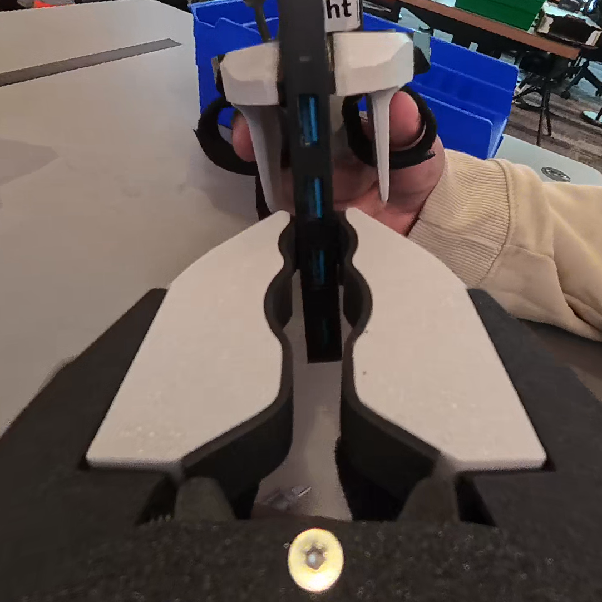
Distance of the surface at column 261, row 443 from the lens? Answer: about 0.073 metres
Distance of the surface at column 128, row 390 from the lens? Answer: about 0.076 metres
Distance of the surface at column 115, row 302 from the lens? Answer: about 0.266 metres
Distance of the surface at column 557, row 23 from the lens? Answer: about 1.322 metres
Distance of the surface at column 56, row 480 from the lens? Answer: about 0.065 metres
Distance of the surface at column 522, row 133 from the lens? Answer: about 2.585 metres
